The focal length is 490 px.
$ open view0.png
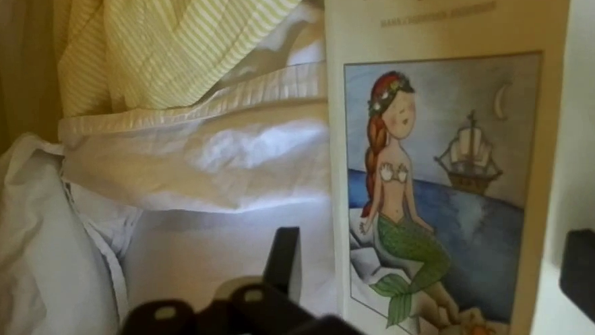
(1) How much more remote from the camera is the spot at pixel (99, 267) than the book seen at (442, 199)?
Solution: 18.2 inches
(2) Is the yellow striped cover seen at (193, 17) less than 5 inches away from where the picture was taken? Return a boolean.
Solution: false
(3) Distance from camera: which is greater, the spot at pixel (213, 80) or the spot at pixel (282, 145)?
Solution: the spot at pixel (213, 80)
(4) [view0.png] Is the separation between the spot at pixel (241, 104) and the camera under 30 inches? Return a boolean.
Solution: true
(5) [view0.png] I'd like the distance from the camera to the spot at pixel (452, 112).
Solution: 6.8 inches
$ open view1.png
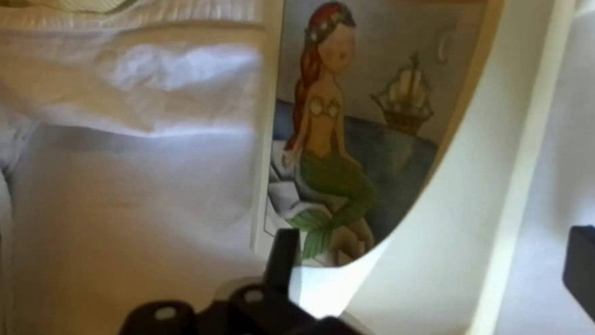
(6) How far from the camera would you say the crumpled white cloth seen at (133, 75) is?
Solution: 14.3 inches
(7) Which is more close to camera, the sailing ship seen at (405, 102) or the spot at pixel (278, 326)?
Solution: the spot at pixel (278, 326)
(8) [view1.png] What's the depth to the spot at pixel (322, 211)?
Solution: 8.1 inches
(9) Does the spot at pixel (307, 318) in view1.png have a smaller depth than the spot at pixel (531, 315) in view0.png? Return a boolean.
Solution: true
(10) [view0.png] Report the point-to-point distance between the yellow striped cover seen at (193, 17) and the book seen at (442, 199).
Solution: 8.7 inches
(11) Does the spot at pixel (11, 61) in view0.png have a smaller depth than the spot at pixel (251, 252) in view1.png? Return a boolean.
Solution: false
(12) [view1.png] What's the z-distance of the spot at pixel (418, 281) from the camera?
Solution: 7.7 inches
